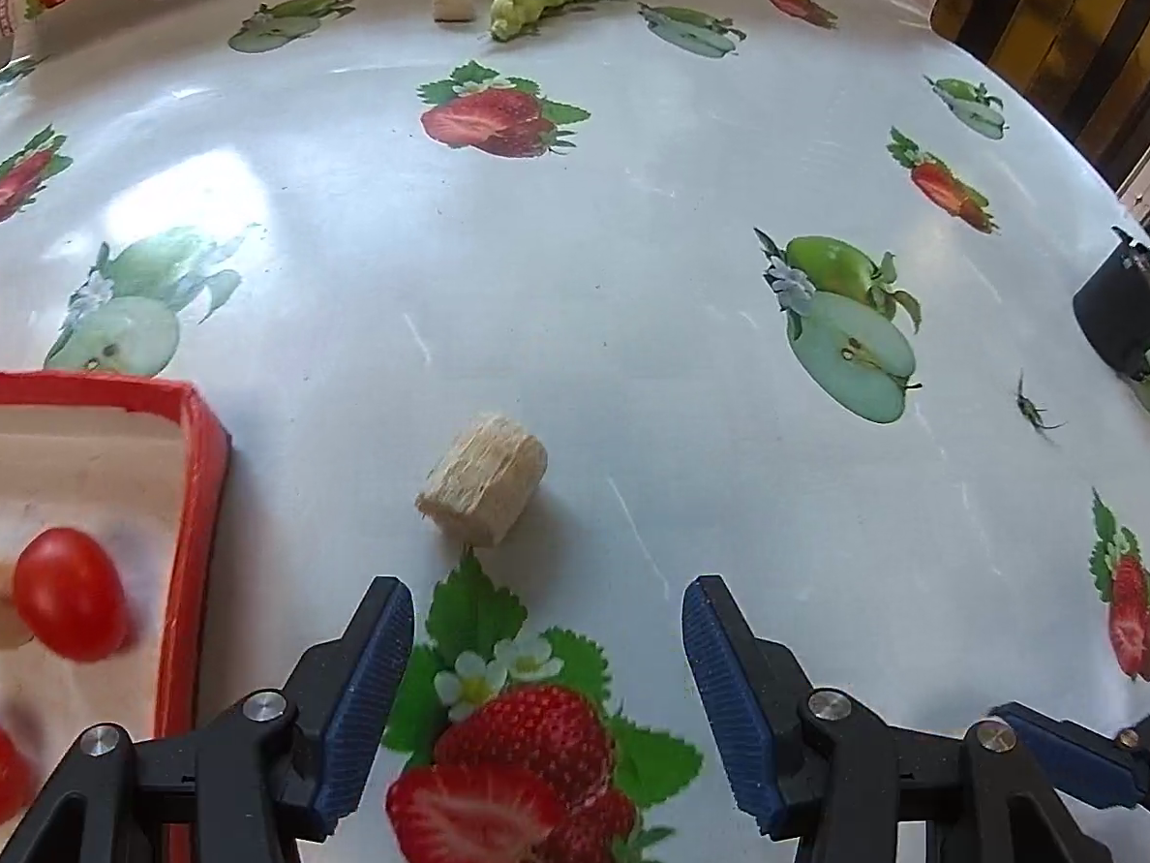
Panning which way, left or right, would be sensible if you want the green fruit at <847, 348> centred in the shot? Right
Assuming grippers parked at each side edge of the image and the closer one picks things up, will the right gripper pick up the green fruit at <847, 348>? Yes
